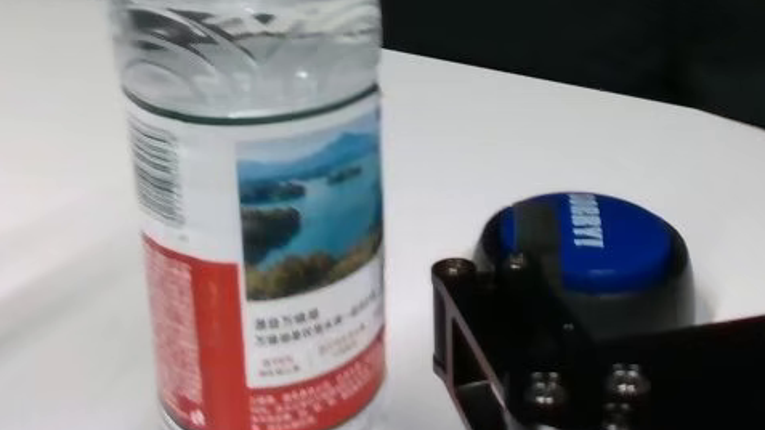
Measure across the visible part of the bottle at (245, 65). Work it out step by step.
True size ≈ 5.8 cm
Edges: (117, 67), (376, 64)
Apparent size = √((376 - 117)² + (67 - 64)²) = 259 px
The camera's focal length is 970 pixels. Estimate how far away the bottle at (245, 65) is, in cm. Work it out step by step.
Distance = focal length · true size / apparent size = 970 · 5.8 / 259 = 21.7 cm
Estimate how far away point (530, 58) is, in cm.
63.1
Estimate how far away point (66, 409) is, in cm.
31.0
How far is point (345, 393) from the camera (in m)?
0.253
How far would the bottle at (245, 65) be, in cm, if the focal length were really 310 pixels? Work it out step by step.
Distance = focal length · true size / apparent size = 310 · 5.8 / 259 = 6.9 cm
